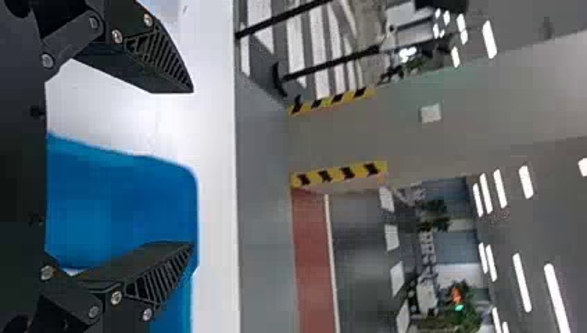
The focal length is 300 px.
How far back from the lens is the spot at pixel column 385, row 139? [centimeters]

The camera depth at the spot at pixel column 385, row 139 is 227 cm.

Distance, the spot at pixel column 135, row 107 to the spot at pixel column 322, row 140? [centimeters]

Straight-line distance, the spot at pixel column 135, row 107 to the spot at pixel column 322, row 140: 214 cm.

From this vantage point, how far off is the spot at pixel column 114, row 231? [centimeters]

The distance from the camera to the spot at pixel column 114, row 231 is 35 cm.

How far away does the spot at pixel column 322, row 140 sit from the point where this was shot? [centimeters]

The camera depth at the spot at pixel column 322, row 140 is 250 cm.

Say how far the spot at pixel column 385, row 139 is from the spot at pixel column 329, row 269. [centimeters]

Taking depth into account, the spot at pixel column 385, row 139 and the spot at pixel column 329, row 269 are 163 cm apart.

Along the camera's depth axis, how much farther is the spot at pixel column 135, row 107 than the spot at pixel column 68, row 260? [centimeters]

The depth of the spot at pixel column 135, row 107 exceeds that of the spot at pixel column 68, row 260 by 10 cm.

